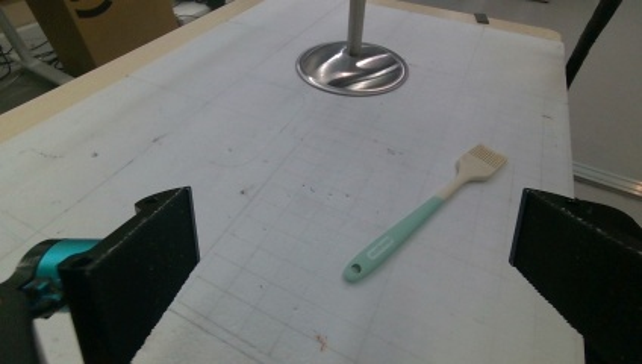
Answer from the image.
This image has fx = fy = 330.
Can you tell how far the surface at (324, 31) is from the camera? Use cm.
51.6 cm
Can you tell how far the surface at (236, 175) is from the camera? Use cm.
29.5 cm
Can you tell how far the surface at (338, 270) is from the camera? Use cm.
23.3 cm
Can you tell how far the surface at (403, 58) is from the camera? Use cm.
45.8 cm
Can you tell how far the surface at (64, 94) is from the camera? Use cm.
39.6 cm
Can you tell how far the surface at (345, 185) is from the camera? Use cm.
29.0 cm
